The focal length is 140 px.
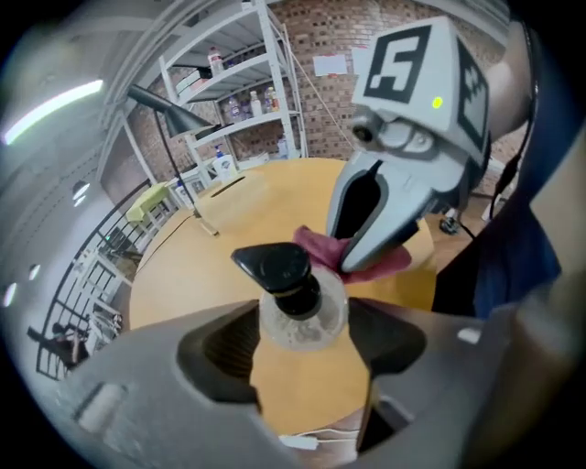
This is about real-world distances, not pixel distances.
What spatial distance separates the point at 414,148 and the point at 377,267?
11.3 cm

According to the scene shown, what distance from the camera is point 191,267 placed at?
0.939 feet

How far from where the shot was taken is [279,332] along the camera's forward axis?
0.253ft

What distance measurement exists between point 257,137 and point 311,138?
626mm

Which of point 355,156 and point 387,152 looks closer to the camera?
point 387,152

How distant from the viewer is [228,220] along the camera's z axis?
14.31 inches

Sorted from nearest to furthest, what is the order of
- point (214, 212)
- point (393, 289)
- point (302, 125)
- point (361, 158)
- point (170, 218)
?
point (361, 158) < point (393, 289) < point (214, 212) < point (170, 218) < point (302, 125)

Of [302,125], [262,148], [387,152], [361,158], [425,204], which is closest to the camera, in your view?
[425,204]

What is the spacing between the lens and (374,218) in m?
0.095

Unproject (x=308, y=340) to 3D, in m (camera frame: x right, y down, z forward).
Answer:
(0.006, 0.068, 0.074)

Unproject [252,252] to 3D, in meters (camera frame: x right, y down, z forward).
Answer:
(-0.021, 0.009, 0.060)

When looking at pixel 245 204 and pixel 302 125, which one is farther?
pixel 302 125

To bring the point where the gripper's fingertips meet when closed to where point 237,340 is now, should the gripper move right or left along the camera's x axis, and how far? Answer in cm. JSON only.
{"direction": "left", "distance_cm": 3.8}

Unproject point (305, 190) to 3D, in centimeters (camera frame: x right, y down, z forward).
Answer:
(2.2, -13.4, 43.3)

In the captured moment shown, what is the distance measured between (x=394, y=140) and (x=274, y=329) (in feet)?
0.478

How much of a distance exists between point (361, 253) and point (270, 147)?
67.90 inches

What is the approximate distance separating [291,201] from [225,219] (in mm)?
198

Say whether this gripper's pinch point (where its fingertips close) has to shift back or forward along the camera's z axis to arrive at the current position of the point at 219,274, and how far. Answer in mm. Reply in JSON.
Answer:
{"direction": "forward", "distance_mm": 151}

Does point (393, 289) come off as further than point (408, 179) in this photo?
Yes

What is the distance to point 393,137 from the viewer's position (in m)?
0.069

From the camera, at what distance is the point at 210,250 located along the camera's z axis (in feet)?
1.037

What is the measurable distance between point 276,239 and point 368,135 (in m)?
0.258

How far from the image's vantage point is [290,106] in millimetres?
1065

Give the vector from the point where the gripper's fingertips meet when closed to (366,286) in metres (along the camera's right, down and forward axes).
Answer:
(0.099, 0.032, 0.086)

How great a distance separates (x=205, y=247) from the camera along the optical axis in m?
0.326

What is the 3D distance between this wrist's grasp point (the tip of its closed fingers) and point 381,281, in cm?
15.3

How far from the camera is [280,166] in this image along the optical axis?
2.170 feet
